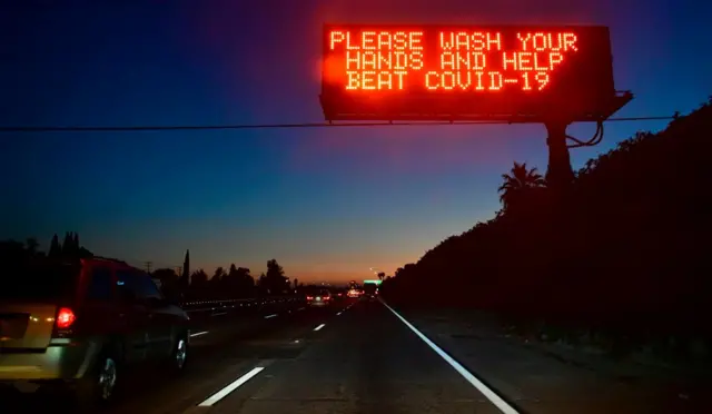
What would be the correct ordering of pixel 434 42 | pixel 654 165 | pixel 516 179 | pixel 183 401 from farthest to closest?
pixel 516 179, pixel 434 42, pixel 654 165, pixel 183 401

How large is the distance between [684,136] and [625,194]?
2261 millimetres

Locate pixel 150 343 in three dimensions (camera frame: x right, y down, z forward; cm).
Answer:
(-324, 215, 961)

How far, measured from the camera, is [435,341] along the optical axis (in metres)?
19.5

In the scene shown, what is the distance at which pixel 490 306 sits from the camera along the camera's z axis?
32906 millimetres

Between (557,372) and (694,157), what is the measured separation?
6106 millimetres

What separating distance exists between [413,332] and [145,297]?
51.2 ft

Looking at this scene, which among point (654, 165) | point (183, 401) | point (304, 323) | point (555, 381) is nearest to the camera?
point (183, 401)

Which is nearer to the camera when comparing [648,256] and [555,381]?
[555,381]

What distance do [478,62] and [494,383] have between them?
1115 centimetres

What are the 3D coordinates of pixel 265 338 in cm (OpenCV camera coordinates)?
(-300, 436, 2011)

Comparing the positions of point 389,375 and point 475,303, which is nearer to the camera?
point 389,375

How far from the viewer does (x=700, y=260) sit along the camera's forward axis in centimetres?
1214

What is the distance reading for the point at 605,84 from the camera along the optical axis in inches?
801

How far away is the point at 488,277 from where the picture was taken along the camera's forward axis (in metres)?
40.6

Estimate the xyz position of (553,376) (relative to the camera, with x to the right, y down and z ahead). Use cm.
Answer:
(353, 303, 1086)

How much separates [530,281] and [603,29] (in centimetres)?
991

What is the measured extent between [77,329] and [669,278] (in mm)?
11466

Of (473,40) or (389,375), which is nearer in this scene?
(389,375)

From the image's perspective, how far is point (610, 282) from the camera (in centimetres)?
1555

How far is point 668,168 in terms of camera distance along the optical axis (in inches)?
559

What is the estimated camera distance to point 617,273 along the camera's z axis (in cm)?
1529

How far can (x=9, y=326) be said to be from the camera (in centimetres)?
729
